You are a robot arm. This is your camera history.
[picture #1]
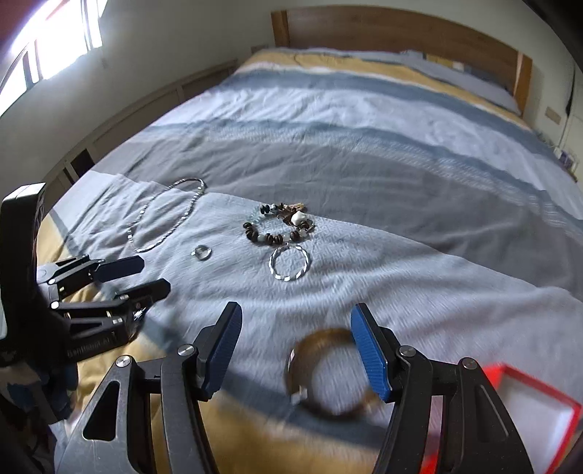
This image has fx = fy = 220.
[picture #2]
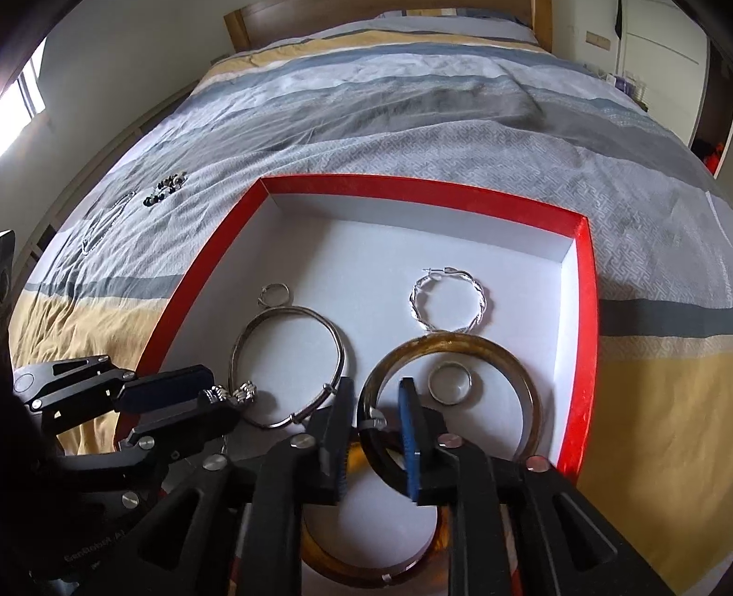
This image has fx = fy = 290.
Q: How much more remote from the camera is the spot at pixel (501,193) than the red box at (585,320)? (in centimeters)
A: ~3.2 centimetres.
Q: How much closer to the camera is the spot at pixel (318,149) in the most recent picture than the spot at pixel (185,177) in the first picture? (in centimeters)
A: 7.3 centimetres.
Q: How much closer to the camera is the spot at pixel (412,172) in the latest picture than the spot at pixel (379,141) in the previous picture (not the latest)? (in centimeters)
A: 14.2 centimetres.
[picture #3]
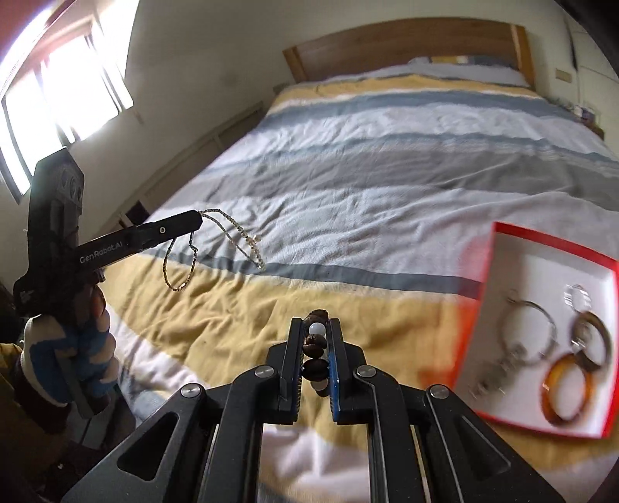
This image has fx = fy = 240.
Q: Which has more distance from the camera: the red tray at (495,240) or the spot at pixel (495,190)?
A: The spot at pixel (495,190).
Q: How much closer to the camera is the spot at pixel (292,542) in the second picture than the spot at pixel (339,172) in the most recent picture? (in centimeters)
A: 42.1 centimetres.
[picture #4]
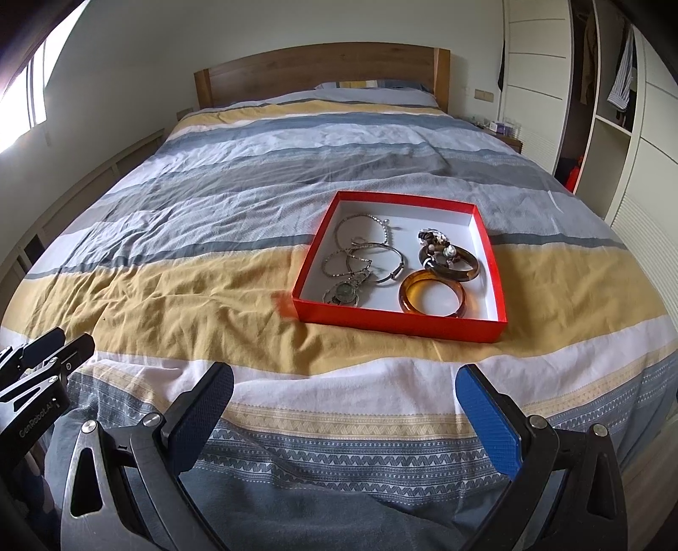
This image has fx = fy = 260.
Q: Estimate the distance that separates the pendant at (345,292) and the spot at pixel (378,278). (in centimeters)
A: ~4.2 centimetres.
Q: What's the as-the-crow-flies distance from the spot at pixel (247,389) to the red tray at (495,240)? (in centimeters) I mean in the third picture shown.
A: ~29.6 centimetres.
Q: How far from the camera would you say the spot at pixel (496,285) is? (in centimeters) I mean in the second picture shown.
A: ~14.1 centimetres.
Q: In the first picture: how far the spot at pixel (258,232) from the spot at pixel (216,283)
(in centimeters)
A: ~7.1 centimetres.
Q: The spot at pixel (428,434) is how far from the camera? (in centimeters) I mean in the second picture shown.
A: ~8.1 centimetres.
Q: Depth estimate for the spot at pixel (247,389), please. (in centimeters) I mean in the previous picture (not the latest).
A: ~6.9 centimetres.
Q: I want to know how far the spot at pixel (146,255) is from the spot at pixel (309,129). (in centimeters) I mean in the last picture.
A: ~75.6 centimetres.
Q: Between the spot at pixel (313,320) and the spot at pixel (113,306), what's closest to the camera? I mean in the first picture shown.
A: The spot at pixel (113,306).
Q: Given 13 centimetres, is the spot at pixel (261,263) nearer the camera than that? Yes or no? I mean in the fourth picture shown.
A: No.
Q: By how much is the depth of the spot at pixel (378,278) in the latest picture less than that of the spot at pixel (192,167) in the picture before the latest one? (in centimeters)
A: 111.9 centimetres.
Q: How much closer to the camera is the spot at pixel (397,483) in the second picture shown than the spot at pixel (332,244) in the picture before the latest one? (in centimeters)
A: 23.9 centimetres.
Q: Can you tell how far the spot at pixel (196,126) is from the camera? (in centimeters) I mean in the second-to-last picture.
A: ~135.8 centimetres.
